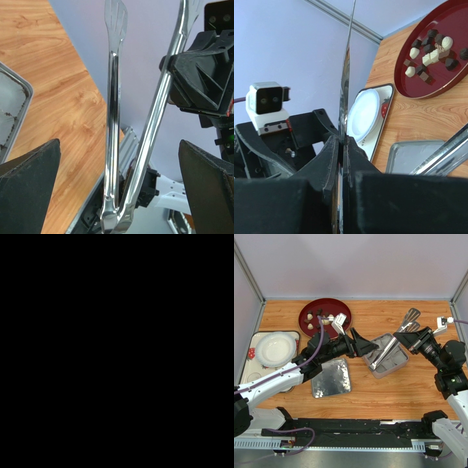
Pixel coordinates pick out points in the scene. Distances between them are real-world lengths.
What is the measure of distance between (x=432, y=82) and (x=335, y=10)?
0.570m

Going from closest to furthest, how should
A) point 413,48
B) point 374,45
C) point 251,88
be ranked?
point 251,88
point 413,48
point 374,45

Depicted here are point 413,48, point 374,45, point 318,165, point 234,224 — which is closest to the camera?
point 234,224

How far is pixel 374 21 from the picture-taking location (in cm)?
89.7

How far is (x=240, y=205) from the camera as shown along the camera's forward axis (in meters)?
0.031

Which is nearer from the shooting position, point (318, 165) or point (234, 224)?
point (234, 224)

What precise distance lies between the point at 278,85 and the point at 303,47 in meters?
0.614

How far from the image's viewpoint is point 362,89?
35.77 inches

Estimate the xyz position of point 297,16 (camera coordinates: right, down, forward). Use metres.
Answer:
(-0.221, -0.412, 0.844)

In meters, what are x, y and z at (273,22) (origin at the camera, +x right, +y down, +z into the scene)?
(-0.304, -0.371, 0.803)

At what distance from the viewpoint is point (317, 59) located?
2.917ft

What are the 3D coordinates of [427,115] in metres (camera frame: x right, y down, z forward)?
(0.196, -0.004, 0.547)

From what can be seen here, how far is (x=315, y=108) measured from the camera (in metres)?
0.892

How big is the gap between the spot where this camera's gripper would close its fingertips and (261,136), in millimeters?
171

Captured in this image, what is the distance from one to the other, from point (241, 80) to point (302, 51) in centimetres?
26.7

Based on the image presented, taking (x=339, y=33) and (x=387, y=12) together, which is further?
(x=339, y=33)

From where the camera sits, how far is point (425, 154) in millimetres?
505

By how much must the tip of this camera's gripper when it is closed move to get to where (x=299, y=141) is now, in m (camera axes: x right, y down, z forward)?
(-0.066, 0.019, 0.150)

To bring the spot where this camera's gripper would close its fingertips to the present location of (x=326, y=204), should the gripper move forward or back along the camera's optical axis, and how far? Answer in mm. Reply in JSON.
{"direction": "back", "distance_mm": 99}

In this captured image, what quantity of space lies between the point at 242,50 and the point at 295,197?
0.867 metres

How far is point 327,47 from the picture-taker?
90.8 cm

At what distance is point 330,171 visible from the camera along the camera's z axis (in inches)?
3.28

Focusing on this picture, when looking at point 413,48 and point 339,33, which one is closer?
point 413,48

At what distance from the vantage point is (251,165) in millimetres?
243

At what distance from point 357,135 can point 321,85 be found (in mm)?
288

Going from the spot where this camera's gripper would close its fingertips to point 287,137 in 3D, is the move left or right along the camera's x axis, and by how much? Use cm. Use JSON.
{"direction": "left", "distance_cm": 8.4}

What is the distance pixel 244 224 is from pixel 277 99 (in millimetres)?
293
